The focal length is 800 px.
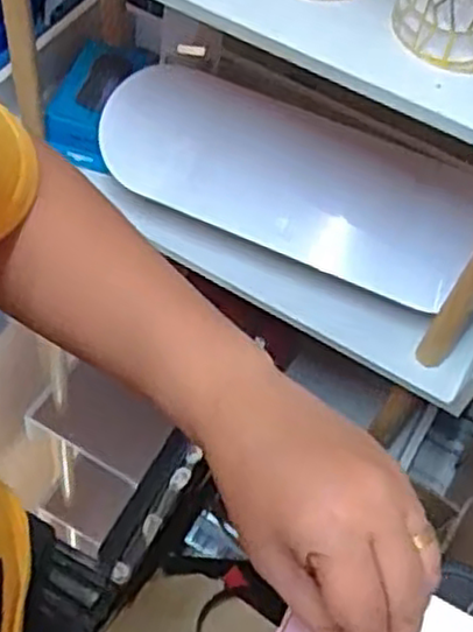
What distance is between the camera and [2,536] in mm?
482

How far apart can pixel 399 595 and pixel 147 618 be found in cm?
63.2

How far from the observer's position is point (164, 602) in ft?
2.945

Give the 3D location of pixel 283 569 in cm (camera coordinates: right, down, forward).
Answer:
(1.9, 10.4, 33.7)

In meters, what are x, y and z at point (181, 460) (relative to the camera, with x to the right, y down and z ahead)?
(-0.059, 0.151, 0.855)

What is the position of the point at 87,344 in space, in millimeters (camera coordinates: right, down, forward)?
(-76, 14, 410)

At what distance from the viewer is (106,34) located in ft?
3.300

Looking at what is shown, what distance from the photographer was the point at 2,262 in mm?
422

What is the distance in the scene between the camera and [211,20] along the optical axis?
59.5 cm

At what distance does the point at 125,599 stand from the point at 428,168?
0.566m

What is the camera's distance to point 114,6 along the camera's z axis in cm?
98.1

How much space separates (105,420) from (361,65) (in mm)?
860

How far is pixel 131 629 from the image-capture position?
88.3cm

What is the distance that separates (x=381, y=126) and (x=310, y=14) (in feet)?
0.914

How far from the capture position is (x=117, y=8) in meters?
0.984

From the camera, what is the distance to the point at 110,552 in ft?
2.587

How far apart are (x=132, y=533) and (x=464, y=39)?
1.756 ft
